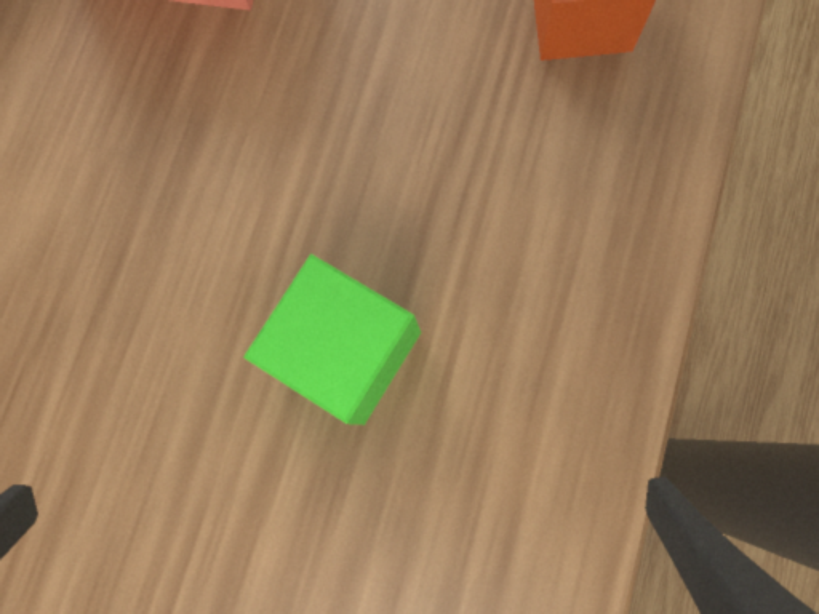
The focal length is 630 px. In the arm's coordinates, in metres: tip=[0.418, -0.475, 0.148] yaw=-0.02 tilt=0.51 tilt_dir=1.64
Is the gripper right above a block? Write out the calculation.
Block: at (335, 341)
Spot straight below the gripper: (398, 463)
Error right in the picture: about -0.014 m
Error up in the picture: about 0.036 m
Picture right, in the arm's axes = (cos(yaw), sin(yaw)) = (cos(-0.02), sin(-0.02)) = (1.000, -0.020)
Picture up, in the arm's axes = (-sin(yaw), cos(yaw)) = (0.020, 1.000)
Move = error right * picture right + error up * picture up = -0.014 * (1.000, -0.020) + 0.036 * (0.020, 1.000) = (-0.013, 0.036) m
New position = tip + move = (0.418, -0.475) + (-0.013, 0.036) = (0.405, -0.439) m
Length of the move = sqrt((-0.013)^2 + 0.036^2) = 0.038 m
Lined up (within 0.02 m)? 0.038 >= 0.02, so no
